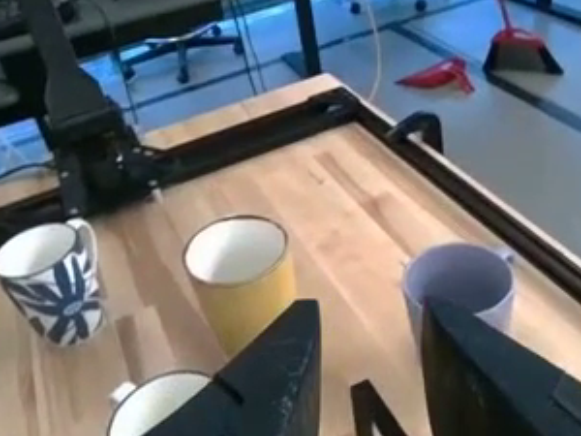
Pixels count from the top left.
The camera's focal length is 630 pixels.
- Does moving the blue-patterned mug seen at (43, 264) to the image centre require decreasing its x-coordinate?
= no
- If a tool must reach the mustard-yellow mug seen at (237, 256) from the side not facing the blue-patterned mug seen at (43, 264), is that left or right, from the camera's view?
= right
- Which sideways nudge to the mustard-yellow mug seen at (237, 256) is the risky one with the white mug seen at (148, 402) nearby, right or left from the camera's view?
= left
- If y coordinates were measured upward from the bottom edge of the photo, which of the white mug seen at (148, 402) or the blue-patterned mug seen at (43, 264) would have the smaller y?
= the white mug
